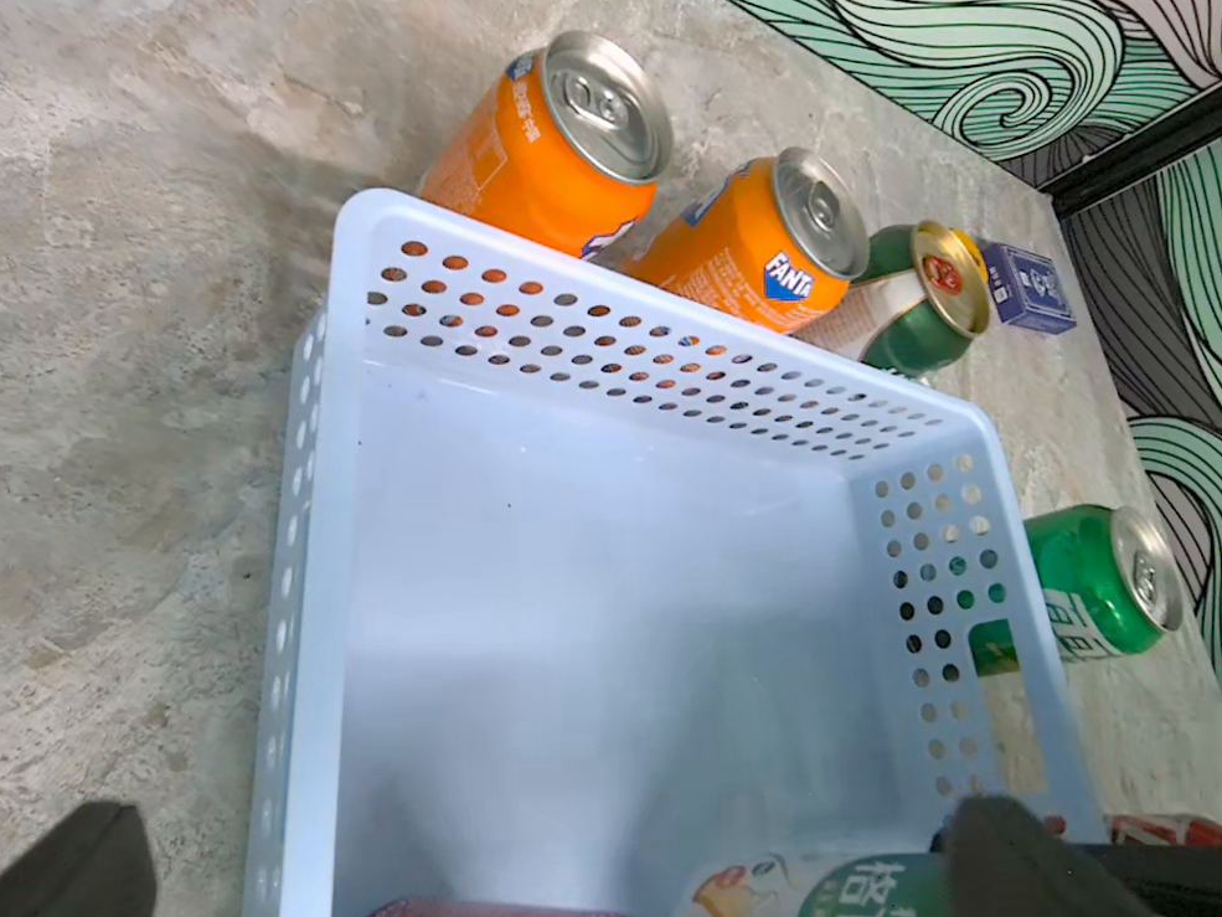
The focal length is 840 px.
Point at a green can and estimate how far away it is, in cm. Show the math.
Location: (912, 314)
Opposite edges: (867, 363), (966, 237)
Span in pixels = sqrt((966 - 867)^2 + (363 - 237)^2) = 160 px
True span ≈ 7.5 cm
Distance from the camera = focal length * true span / span in pixels = 840 * 7.5 / 160 = 39.4 cm
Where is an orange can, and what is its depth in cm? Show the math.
Location: (556, 159)
Opposite edges: (509, 230), (634, 63)
Span in pixels = sqrt((634 - 509)^2 + (230 - 63)^2) = 209 px
True span ≈ 6.9 cm
Distance from the camera = focal length * true span / span in pixels = 840 * 6.9 / 209 = 27.7 cm
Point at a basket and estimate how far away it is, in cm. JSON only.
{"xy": [639, 531], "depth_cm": 35.9}
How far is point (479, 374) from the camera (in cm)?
33.1
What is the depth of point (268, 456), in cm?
28.2
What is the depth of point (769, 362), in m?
0.34
